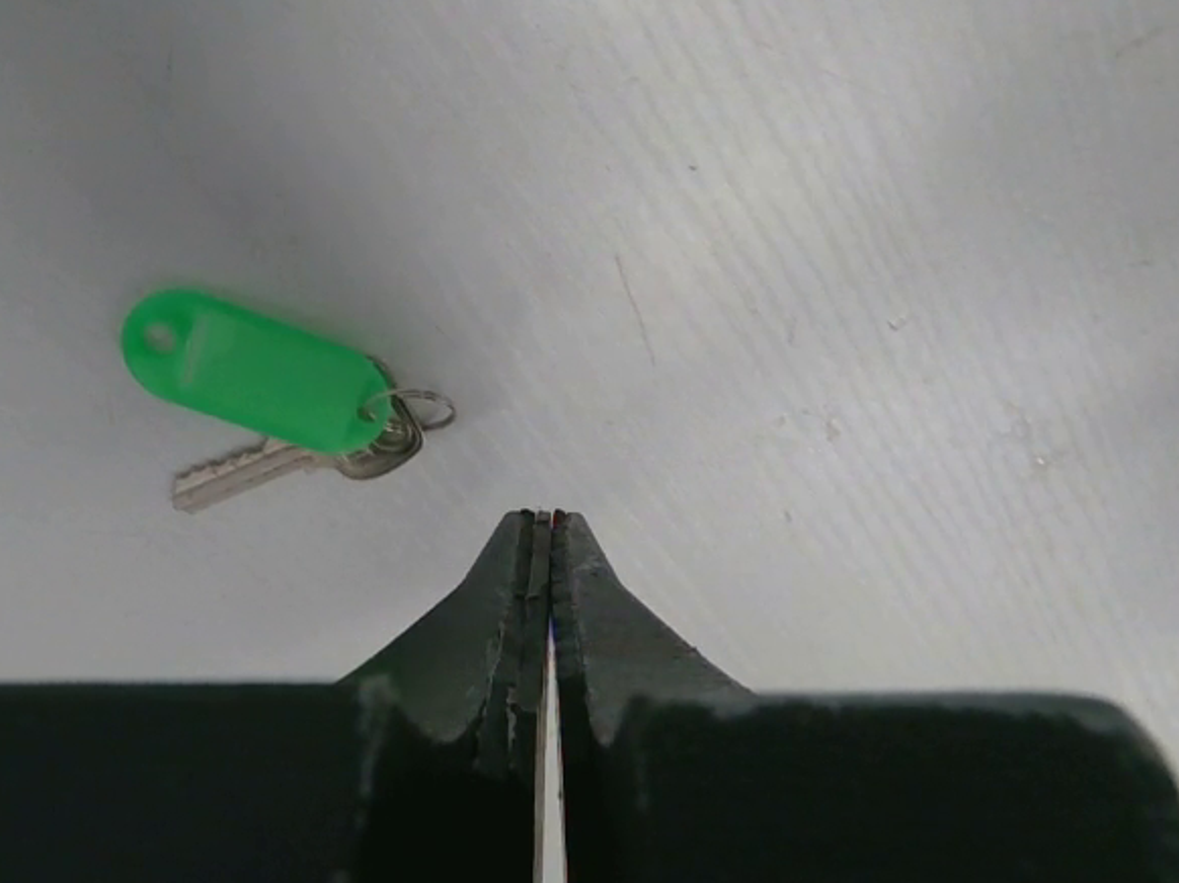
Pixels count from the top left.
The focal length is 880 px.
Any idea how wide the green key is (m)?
0.020 m
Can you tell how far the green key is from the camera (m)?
0.157 m
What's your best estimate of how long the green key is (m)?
0.050 m
